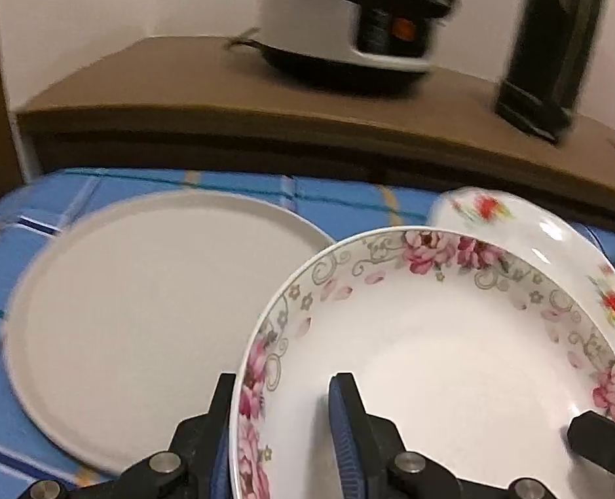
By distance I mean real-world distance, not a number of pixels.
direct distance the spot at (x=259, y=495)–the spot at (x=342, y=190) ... 263mm.
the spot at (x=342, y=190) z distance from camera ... 323mm.
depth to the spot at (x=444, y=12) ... 365mm.
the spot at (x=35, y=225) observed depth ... 241mm.
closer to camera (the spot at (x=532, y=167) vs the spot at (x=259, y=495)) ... The spot at (x=259, y=495).
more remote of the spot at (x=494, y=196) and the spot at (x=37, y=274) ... The spot at (x=494, y=196).
